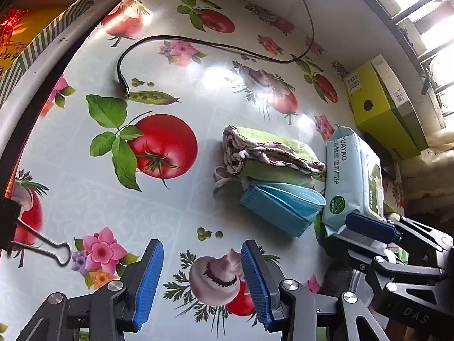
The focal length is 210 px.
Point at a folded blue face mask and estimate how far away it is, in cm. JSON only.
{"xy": [283, 205], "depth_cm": 19.6}
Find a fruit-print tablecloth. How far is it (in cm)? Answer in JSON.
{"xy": [168, 219], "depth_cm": 18.7}
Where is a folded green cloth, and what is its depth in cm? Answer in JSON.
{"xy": [270, 154], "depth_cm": 18.4}
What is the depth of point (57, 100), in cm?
16.0
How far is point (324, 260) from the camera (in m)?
0.238
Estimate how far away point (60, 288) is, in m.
0.143
